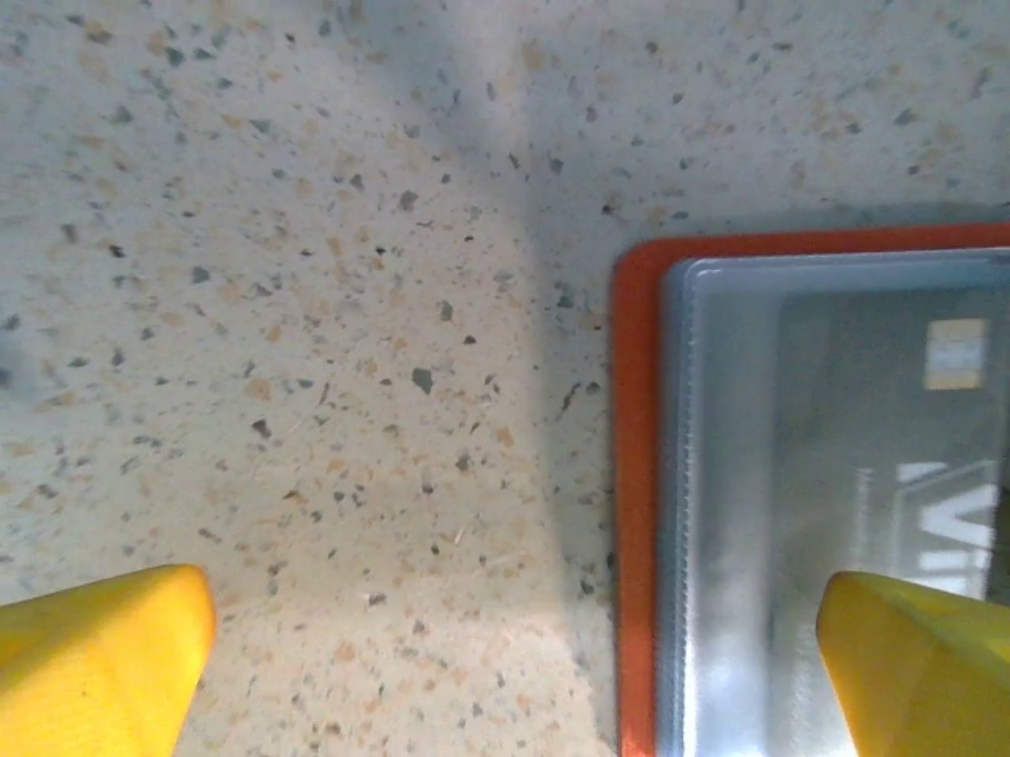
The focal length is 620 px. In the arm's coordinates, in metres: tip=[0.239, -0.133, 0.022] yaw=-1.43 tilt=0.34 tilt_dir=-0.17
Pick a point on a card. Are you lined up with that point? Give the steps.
Card: at (908, 426)
Spot straight below the gripper: (504, 559)
Error right in the image ≈ 0.065 m
Error up in the image ≈ 0.025 m
Image right, in the arm's axes = (cos(yaw), sin(yaw)) = (cos(-1.43), sin(-1.43)) = (0.140, -0.990)
Image up, in the arm's axes = (-sin(yaw), cos(yaw)) = (0.990, 0.140)
Move = error right × image right + error up × image up = 0.065 × (0.140, -0.990) + 0.025 × (0.990, 0.140) = (0.034, -0.061) m
Goal = tip + move = (0.239, -0.133) + (0.034, -0.061) = (0.273, -0.194) m
Length of the move = √(0.034² + (-0.061)²) = 0.070 m
Lined up (within 0.02 m)? 0.070 ≥ 0.02, so no
